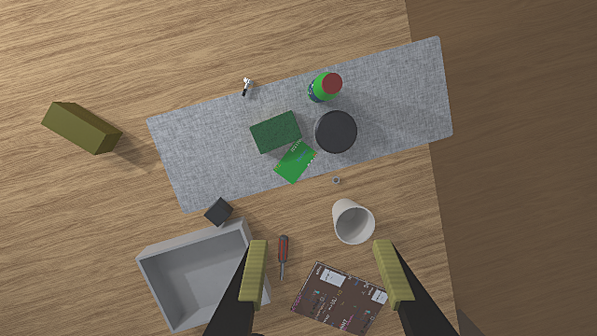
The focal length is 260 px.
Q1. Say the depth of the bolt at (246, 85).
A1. 49.0 cm

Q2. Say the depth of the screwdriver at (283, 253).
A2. 56.2 cm

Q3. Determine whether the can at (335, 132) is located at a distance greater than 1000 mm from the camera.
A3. Nope

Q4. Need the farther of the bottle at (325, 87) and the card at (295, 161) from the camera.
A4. The card

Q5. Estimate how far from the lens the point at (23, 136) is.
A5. 49.0 cm

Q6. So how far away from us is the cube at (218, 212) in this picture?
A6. 51.2 cm

